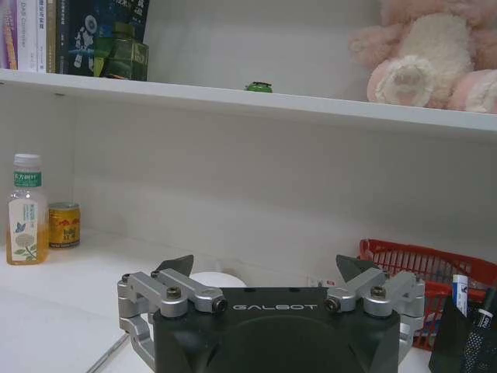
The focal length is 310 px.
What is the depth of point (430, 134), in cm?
49.5
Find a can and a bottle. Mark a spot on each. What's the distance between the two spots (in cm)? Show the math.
Can: pixel (64, 225), depth ≈ 63.9 cm
Bottle: pixel (25, 210), depth ≈ 54.9 cm
Difference in the image plane ≈ 4.1 cm
Depth difference = 63.9 − 54.9 = 9.0 cm
Straight-line distance = √(difference in the image plane² + depth difference²) = √(4.1² + 9.0²) = 9.9 cm
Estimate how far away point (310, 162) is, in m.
0.63
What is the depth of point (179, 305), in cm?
11.8
